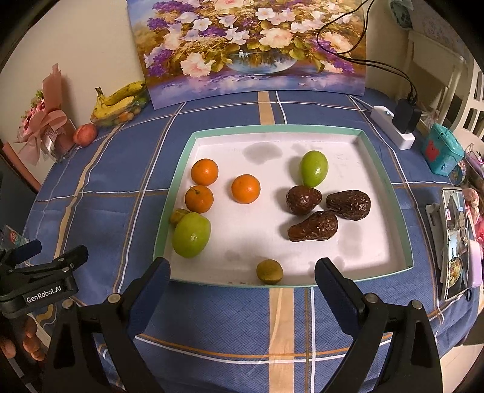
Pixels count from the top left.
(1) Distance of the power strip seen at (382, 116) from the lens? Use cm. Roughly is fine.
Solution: 27 centimeters
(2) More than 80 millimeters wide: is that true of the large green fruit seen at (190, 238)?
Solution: Nope
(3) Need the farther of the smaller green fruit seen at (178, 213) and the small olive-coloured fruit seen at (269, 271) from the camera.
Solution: The smaller green fruit
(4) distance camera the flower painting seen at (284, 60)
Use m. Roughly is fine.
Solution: 0.33 meters
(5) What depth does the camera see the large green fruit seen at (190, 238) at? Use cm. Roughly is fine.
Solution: 18 centimeters
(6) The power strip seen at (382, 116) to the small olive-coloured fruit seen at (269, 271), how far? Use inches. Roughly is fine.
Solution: 15 inches
